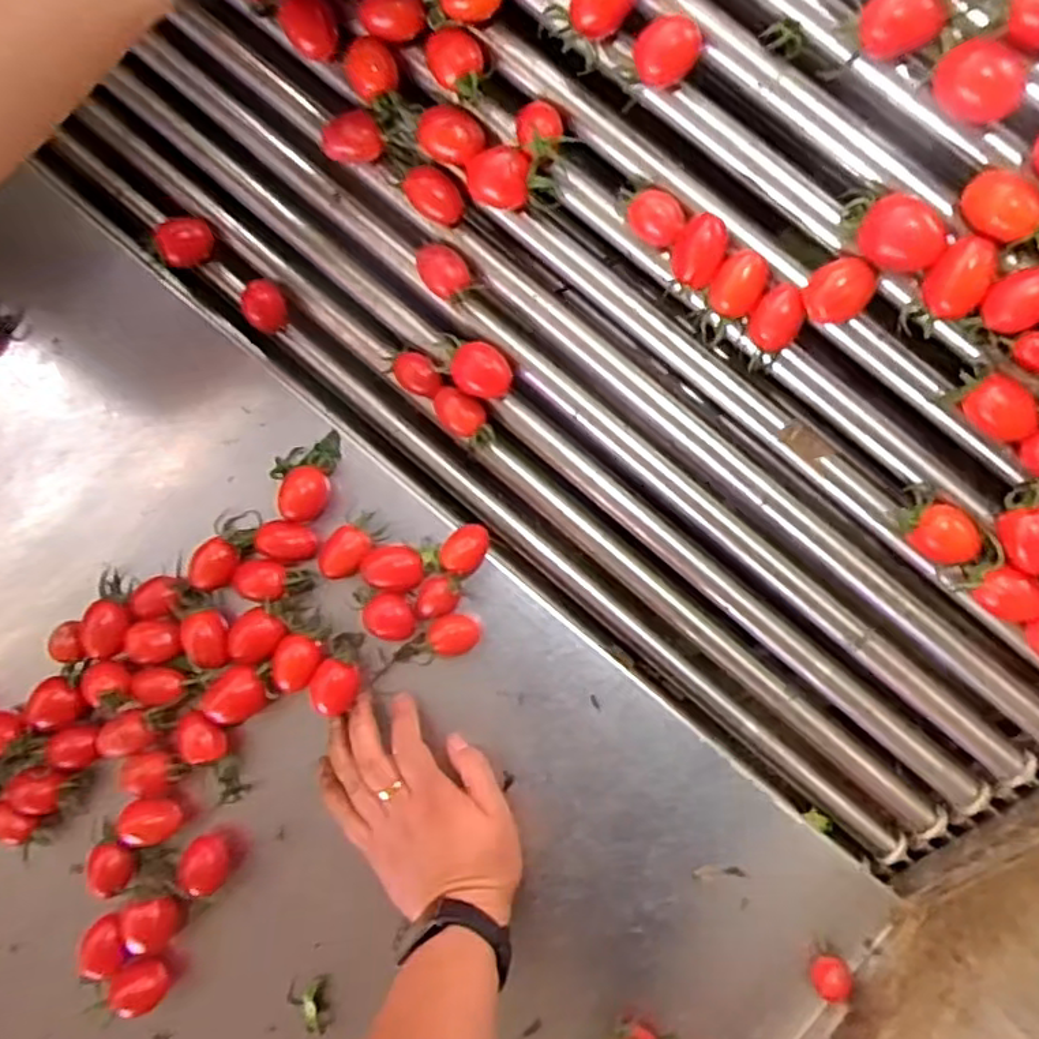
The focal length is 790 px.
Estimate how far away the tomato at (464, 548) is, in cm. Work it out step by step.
Opposite edges: (464, 524), (464, 578)
Physical size: about 3.3 cm
Size in pixels = 578 - 524 = 54 px
Distance = focal length * physical size / size in pixels = 790 * 3.3 / 54 = 48.3 cm
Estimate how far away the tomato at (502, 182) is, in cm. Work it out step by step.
Opposite edges: (500, 144), (499, 210)
Physical size: about 3.5 cm
Size in pixels = sqrt((500 - 499)^2 + (210 - 144)^2) = 66 px
Distance = focal length * physical size / size in pixels = 790 * 3.5 / 66 = 41.9 cm
